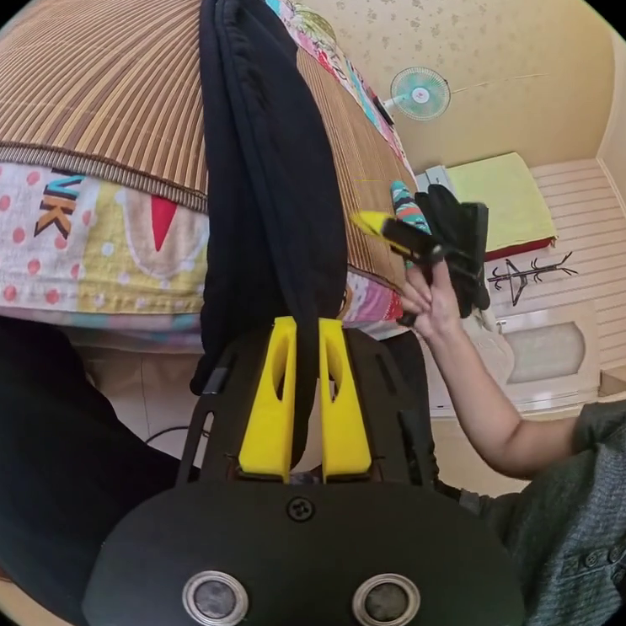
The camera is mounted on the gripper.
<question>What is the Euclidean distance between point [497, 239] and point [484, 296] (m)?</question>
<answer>1.66 meters</answer>
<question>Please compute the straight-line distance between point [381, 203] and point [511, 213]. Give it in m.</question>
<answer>1.99 meters</answer>
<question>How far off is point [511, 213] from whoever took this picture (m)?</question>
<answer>1.55 meters</answer>
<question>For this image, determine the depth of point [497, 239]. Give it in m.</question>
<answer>1.65 meters</answer>
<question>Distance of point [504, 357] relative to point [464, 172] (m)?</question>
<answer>1.80 meters</answer>
